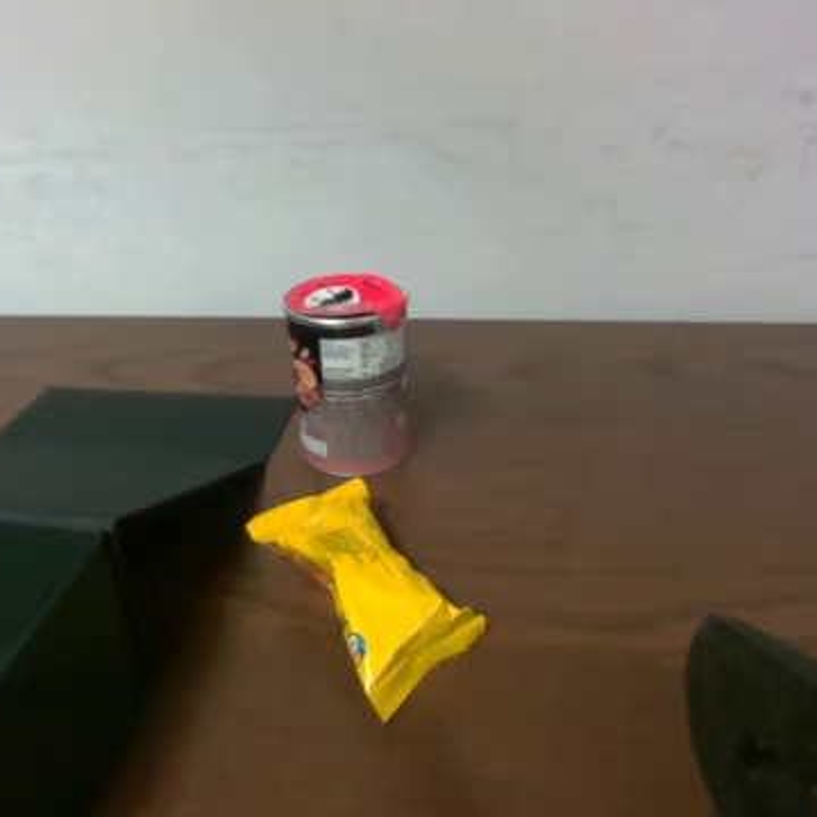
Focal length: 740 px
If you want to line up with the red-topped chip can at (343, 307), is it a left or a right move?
Right
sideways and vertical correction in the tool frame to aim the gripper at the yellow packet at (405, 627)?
Right by 3.3 centimetres, down by 13.2 centimetres
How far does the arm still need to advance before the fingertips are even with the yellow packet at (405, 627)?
16.0 centimetres
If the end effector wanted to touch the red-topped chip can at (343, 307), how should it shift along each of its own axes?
Right by 1.1 centimetres, down by 4.6 centimetres, forward by 31.3 centimetres
